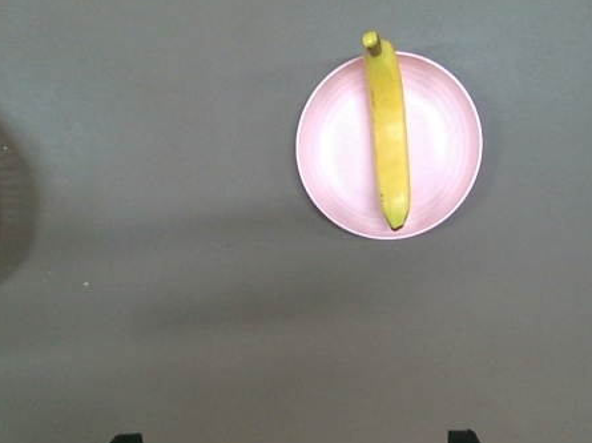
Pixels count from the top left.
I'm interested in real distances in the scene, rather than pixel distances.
- How much is the distance from point [103, 427] to point [518, 269]?
- About 563mm.
- Estimate the real-world distance between point [115, 128] and point [290, 281].
- About 268mm.
- Camera distance of point [72, 79]?
- About 609mm.
